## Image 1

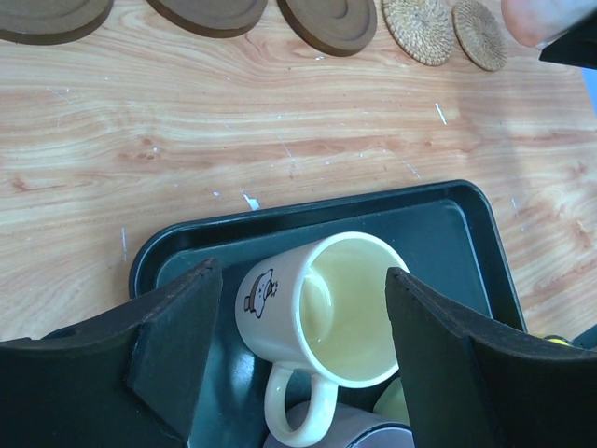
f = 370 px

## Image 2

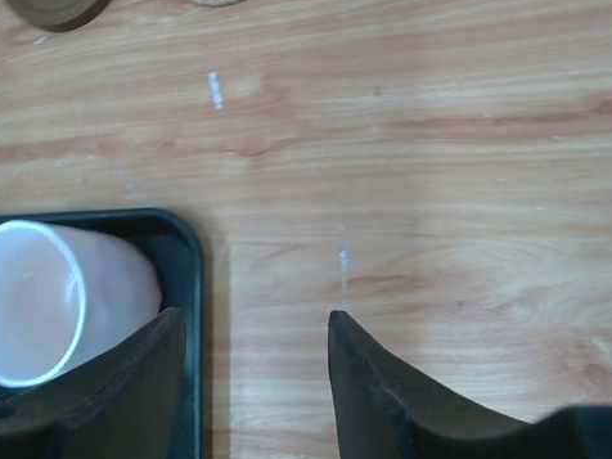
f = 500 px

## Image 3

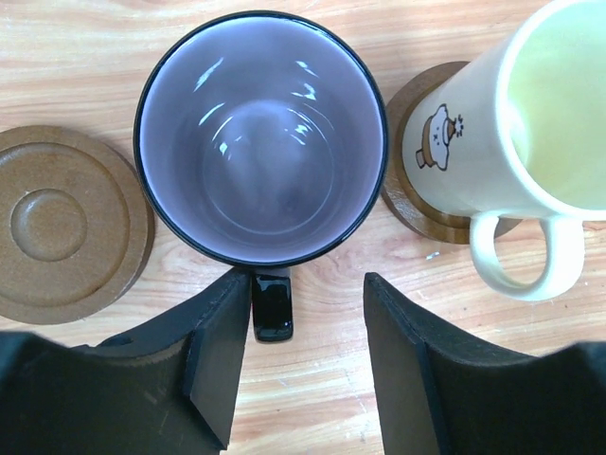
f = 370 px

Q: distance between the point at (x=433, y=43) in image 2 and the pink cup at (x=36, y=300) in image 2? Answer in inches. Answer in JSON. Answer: {"estimate_in": 11.4}
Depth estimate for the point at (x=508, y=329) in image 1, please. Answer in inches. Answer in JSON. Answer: {"estimate_in": 3.4}
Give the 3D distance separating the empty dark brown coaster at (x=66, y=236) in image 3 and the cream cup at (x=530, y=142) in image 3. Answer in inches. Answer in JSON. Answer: {"estimate_in": 10.5}
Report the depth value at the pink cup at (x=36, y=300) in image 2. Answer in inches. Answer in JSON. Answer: {"estimate_in": 12.0}
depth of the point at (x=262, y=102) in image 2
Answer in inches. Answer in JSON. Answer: {"estimate_in": 12.9}
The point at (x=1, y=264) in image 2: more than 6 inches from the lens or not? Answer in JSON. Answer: {"estimate": true}
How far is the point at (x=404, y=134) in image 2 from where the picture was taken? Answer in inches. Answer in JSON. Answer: {"estimate_in": 12.0}
